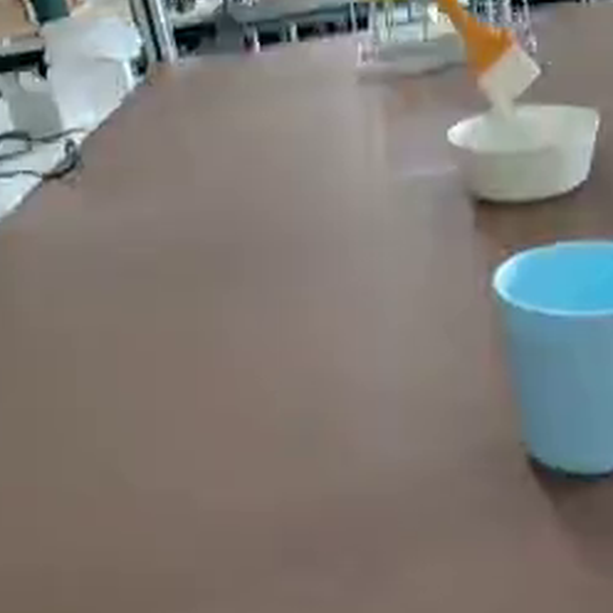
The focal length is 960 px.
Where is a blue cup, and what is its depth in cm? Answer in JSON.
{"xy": [599, 344], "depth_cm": 38.0}
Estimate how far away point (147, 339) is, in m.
0.617
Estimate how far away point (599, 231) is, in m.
0.667
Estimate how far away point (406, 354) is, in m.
0.549
